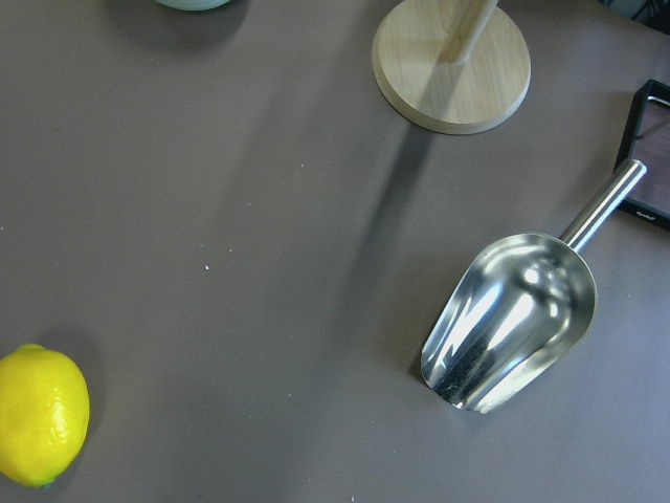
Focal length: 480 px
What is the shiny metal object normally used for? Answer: It is used for scooping up loose dry goods or ice.
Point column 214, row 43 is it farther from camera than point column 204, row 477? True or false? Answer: True.
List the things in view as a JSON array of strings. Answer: ["lemon", "metal scoop", "round wooden base with upright post", "black-framed object", "pale green object"]
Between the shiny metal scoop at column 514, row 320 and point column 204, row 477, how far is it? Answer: 26.0 centimeters.
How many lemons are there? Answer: One lemon
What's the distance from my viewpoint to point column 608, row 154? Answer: 44.4 centimeters.
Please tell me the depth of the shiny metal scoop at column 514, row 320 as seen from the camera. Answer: 37.5 centimeters.
